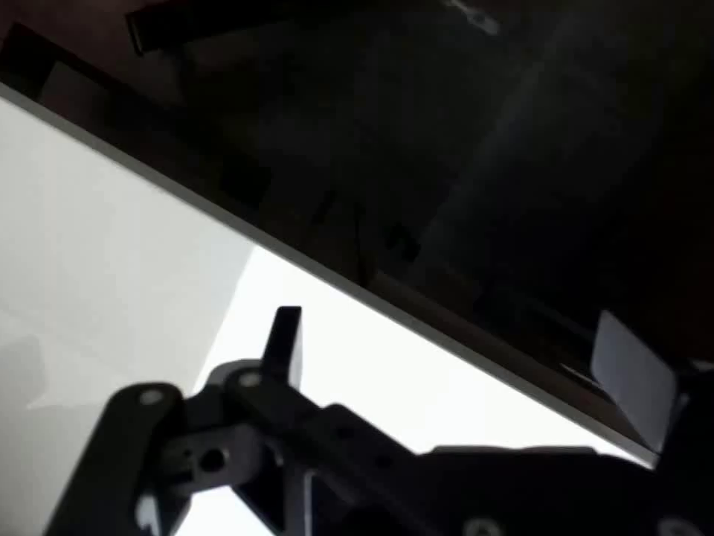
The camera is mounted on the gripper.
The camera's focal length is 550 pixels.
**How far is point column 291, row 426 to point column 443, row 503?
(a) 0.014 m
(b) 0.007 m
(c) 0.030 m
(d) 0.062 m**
c

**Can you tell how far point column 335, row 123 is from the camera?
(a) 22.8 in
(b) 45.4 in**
b

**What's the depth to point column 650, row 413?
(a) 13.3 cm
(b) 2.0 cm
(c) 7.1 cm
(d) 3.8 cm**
a

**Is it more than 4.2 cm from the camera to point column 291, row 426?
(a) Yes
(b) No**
a

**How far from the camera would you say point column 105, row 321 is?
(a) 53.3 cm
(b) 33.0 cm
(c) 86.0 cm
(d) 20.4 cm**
b

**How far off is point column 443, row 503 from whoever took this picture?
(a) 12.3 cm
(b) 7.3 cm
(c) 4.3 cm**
b

